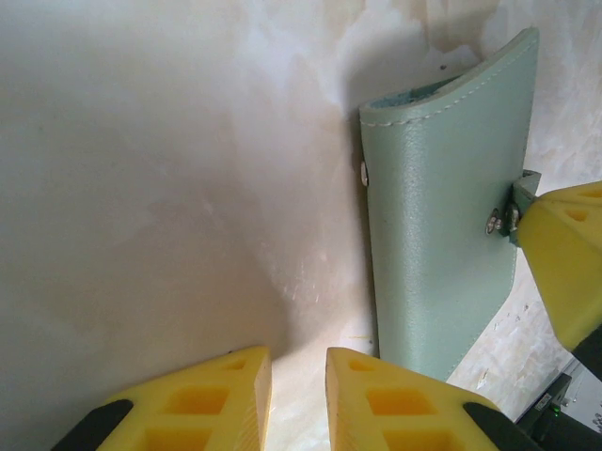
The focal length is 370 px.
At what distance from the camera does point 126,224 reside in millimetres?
60

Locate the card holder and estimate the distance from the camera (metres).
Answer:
(442,235), 0.099 metres

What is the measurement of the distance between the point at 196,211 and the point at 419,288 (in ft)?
0.210

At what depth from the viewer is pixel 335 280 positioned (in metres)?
0.101

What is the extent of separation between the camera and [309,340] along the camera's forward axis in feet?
0.335

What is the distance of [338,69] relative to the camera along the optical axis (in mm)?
79

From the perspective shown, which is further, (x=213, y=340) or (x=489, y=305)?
(x=489, y=305)

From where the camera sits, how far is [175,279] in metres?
0.069

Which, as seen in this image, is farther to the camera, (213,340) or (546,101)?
(546,101)

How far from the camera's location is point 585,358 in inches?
3.96

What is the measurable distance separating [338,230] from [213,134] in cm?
4.3

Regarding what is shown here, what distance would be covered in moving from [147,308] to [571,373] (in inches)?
23.00

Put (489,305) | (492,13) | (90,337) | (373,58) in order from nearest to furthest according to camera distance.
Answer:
(90,337) < (373,58) < (492,13) < (489,305)

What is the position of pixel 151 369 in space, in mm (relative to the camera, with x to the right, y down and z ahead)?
(-28, 28, 72)

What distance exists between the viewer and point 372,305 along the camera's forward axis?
11.7cm

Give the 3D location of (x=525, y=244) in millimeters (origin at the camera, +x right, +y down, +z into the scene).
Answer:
(74, 5, 118)

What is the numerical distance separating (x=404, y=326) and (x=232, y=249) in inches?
2.29

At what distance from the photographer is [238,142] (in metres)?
0.069
